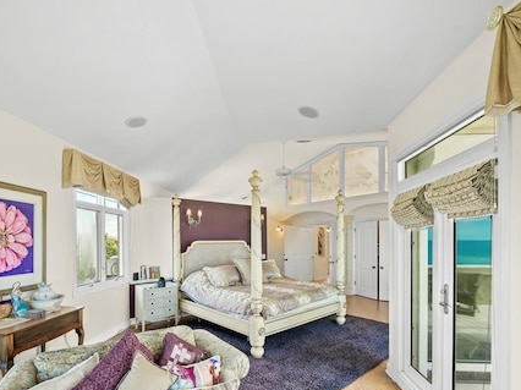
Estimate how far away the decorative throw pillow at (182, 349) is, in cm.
181.9
